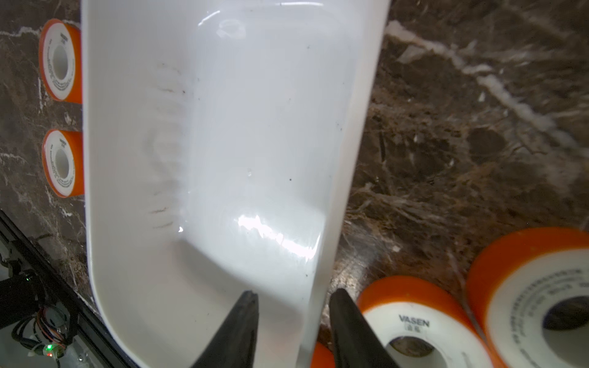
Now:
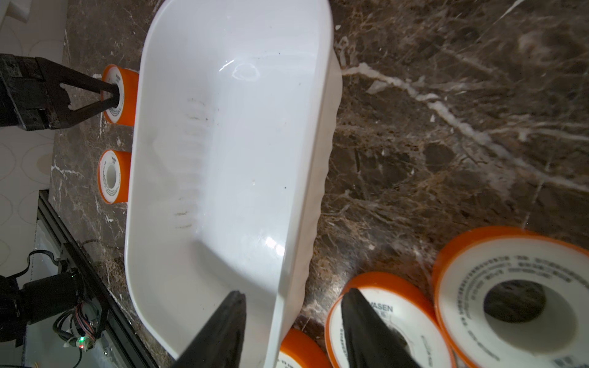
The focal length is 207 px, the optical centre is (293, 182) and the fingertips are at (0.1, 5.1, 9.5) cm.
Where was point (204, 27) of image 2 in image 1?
out of view
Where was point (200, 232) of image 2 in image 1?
[184, 231]
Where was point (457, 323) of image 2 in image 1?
[508, 341]
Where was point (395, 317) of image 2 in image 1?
[431, 332]
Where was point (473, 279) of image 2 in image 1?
[533, 293]
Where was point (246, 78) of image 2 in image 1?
[234, 36]
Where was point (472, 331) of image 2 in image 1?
[526, 349]
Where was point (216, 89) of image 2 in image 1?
[195, 52]
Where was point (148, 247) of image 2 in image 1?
[121, 256]
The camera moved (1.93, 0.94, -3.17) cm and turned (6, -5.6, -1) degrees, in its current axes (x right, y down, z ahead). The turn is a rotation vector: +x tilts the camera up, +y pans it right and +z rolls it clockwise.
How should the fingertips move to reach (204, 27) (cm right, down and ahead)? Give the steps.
In image 1: out of view, so can't triangulate
Depth by eye ≈ 16.6 cm
Right of the camera ≈ -7.1 cm
Down from the camera ≈ -11.7 cm
From the fingertips = (right, down, depth) - fingertips = (-7.1, -11.7, 16.6) - (0.1, 5.1, 9.5) = (-7.2, -16.8, 7.1) cm
If I closed now, would that point be between the fingertips? no
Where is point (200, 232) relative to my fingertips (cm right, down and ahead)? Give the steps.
In image 1: (184, 231)
Lens distortion: small
With the camera's turn undone = (184, 231) rotated by (-6, 5.6, 1) degrees = (205, 250)
Disparity in y = 250 - 232 = 18 px
Pixels from centre = 250 - 182 = 68 px
Depth = (focal length × move down - pixels from centre × move ahead) / disparity = (207 × 0.94 - 68 × (-3.17)) / 18 = (194.58 - (-215.56)) / 18 = 410.14 / 18 = 22.8 cm
Right of the camera ≈ -10.2 cm
Down from the camera ≈ 5.2 cm
From the fingertips = (right, down, depth) - fingertips = (-10.2, 5.2, 22.8) - (0.1, 5.1, 9.5) = (-10.3, 0.1, 13.3) cm
If I closed now, would that point be between the fingertips? no
